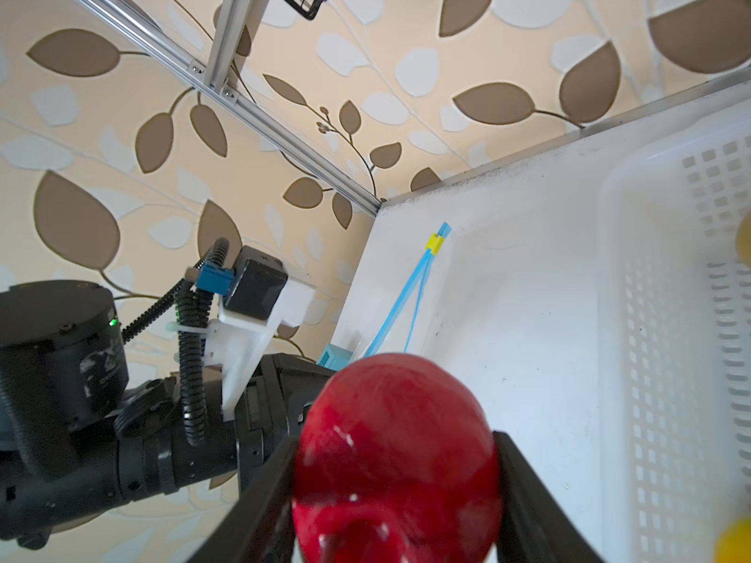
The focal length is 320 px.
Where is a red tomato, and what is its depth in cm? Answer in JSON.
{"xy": [397, 495], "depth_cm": 7.0}
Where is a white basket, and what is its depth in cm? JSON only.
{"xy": [716, 353], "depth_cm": 23.6}
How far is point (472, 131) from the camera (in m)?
0.523
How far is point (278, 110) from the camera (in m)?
0.656
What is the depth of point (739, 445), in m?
0.212
